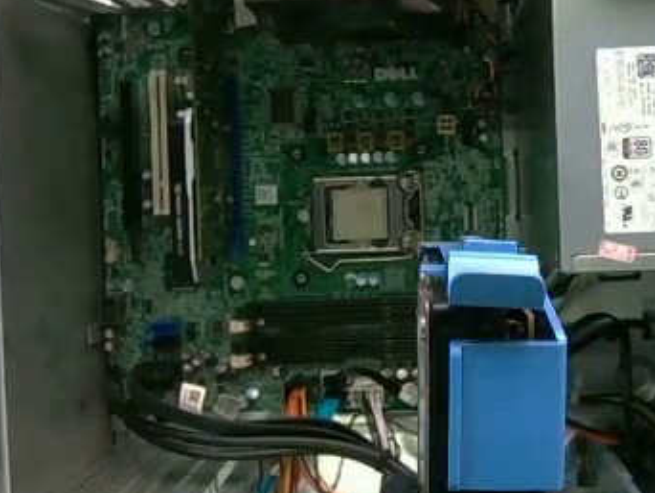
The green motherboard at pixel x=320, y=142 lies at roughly 45.8 centimetres from the camera.
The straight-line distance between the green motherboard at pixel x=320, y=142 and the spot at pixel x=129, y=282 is 14.3 centimetres.
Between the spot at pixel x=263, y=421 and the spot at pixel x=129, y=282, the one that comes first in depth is the spot at pixel x=263, y=421.
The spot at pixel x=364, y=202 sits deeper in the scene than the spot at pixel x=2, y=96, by 8.2 centimetres.
